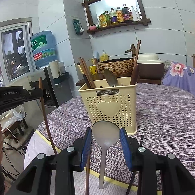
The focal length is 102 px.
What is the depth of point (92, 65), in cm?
123.7
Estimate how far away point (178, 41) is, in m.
0.73
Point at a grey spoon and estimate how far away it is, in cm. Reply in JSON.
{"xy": [105, 135], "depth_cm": 12.8}
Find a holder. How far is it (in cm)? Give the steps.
Location: (108, 104)
Endpoints: (85, 105), (135, 105)
Size in the image = 135 - 85 = 50 px
Physical size ~ 13.0 cm
Distance from the camera = focal length * physical size / size in the image = 102 * 13.0 / 50 = 26.5 cm
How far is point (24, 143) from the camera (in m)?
0.48
